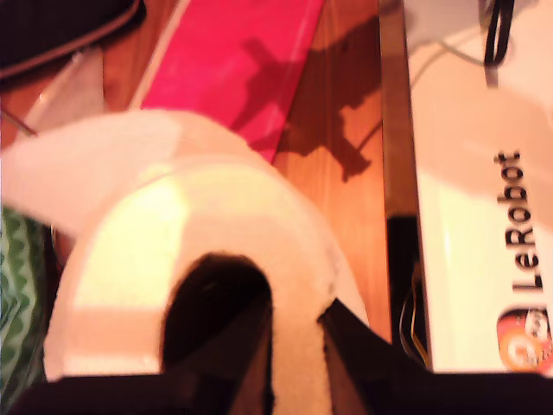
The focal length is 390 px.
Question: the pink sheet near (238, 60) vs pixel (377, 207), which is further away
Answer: It's the pink sheet near (238, 60).

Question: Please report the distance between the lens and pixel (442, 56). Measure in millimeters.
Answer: Its depth is about 376 millimeters.

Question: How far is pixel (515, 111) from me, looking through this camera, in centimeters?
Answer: 34.5 centimeters or so.

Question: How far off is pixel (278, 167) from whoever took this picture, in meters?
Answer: Around 0.363 meters.

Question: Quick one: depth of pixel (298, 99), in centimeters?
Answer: Close to 38.6 centimeters.

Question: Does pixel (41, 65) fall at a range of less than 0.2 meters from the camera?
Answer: No.

